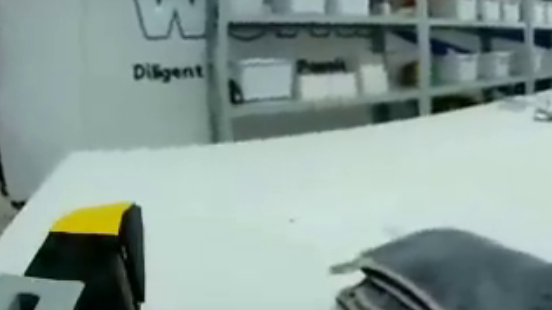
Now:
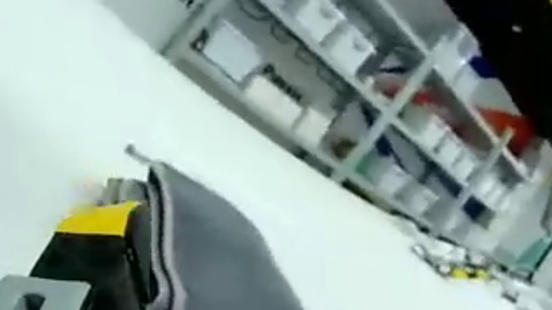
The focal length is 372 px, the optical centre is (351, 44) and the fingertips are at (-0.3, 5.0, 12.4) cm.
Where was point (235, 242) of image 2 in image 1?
[467, 258]
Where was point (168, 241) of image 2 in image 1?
[435, 307]
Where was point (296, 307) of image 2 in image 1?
[543, 263]
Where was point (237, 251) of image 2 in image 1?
[476, 263]
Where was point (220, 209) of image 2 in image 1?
[430, 243]
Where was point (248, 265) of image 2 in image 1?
[492, 266]
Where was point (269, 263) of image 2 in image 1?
[500, 250]
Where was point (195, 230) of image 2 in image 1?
[439, 279]
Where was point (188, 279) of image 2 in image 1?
out of view
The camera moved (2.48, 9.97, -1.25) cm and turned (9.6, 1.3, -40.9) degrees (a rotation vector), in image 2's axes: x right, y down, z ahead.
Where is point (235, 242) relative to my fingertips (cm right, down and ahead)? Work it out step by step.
In image 1: (467, 258)
Lens distortion: too large to triangulate
Depth ≈ 27.3 cm
Right of the camera ≈ -9.8 cm
Down from the camera ≈ 16.9 cm
From the fingertips = (right, down, depth) − fingertips = (-9.8, 16.9, 27.3) − (-0.3, 5.0, 12.4) = (-9.5, 11.9, 14.9) cm
Would closing now pinch that exact spot? no
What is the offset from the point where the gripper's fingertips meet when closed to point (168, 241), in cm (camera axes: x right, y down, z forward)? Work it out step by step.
In image 1: (435, 307)
Lens distortion: too large to triangulate
Depth ≈ 20.9 cm
Right of the camera ≈ -12.7 cm
Down from the camera ≈ 13.7 cm
From the fingertips = (right, down, depth) − fingertips = (-12.7, 13.7, 20.9) − (-0.3, 5.0, 12.4) = (-12.4, 8.7, 8.5) cm
Would closing now pinch that exact spot? no
